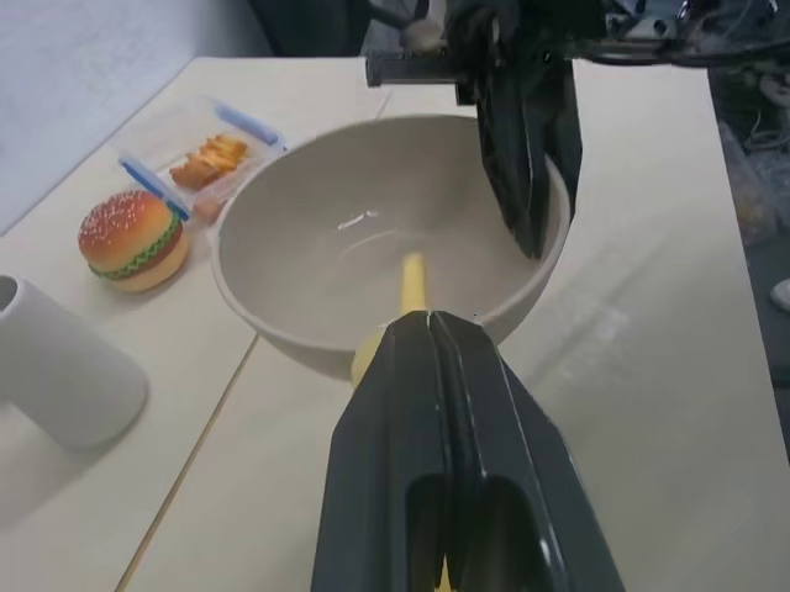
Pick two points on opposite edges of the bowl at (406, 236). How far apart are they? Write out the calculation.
True size ≈ 12.8 cm
Endpoints: (214, 277), (570, 203)
Size in pixels = √((570 - 214)² + (277 - 203)²) = 364 px
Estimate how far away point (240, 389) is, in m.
0.379
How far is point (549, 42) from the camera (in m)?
0.176
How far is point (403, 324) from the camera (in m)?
0.083
